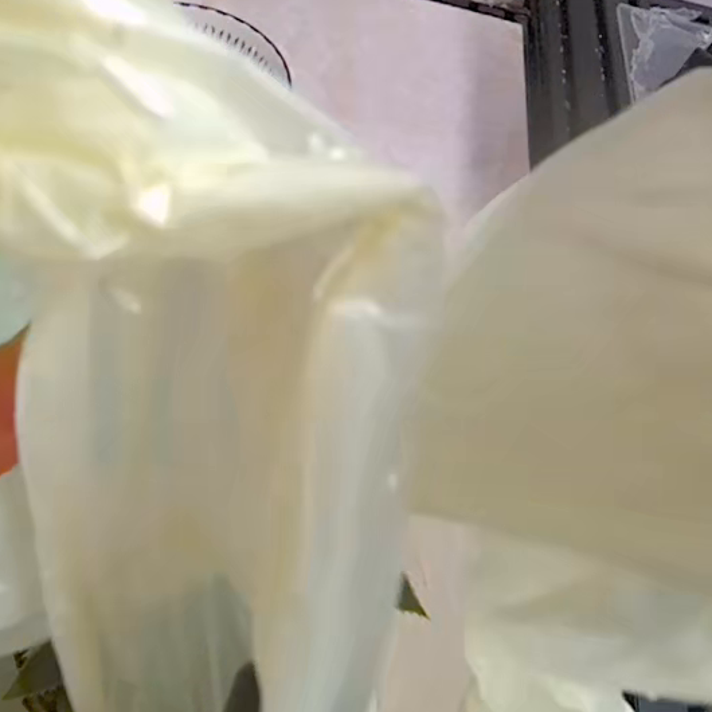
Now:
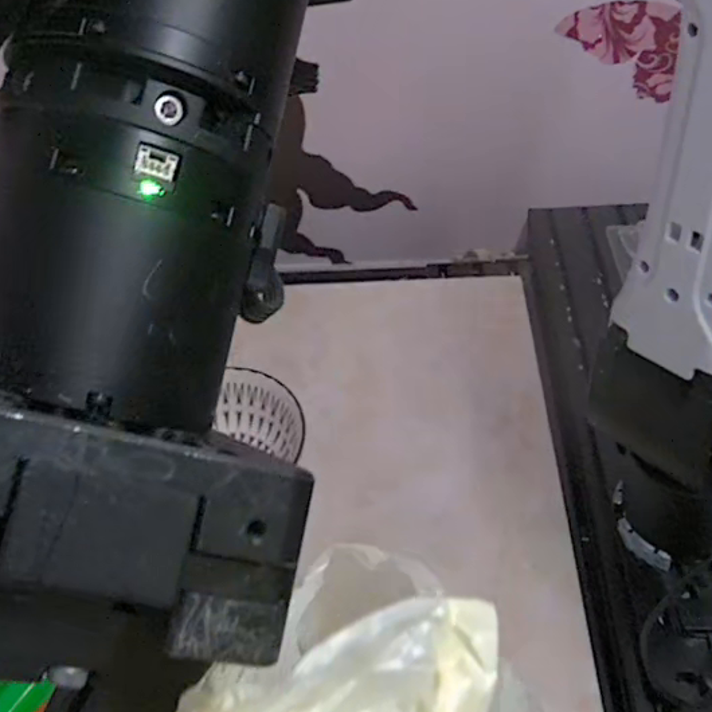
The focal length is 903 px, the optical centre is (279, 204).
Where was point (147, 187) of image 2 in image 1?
out of view
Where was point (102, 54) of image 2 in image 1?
moved
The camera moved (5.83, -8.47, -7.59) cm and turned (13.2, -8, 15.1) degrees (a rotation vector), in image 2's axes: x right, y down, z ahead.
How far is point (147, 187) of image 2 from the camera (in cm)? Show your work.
In image 1: out of view, so can't triangulate
Depth by eye: about 15.6 cm
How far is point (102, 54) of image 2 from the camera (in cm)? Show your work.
In image 1: it moved, so can't triangulate
Depth by eye: about 15.9 cm
